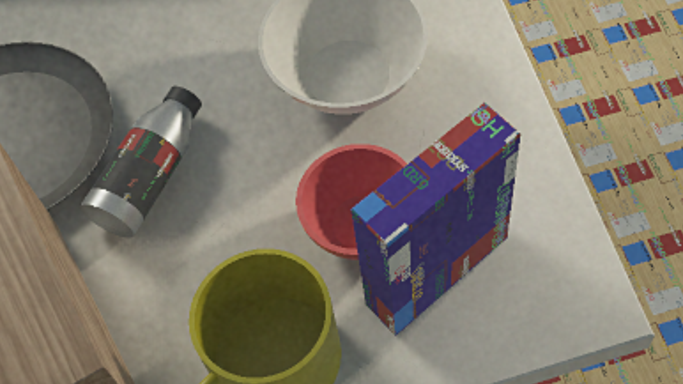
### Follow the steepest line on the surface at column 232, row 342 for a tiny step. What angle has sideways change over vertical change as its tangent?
approximately 90 deg

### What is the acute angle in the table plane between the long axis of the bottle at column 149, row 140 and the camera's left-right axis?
approximately 65 deg

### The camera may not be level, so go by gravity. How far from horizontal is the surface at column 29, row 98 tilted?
approximately 0 deg

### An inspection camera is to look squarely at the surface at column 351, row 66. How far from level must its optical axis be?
approximately 90 deg

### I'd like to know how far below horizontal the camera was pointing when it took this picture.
approximately 61 deg

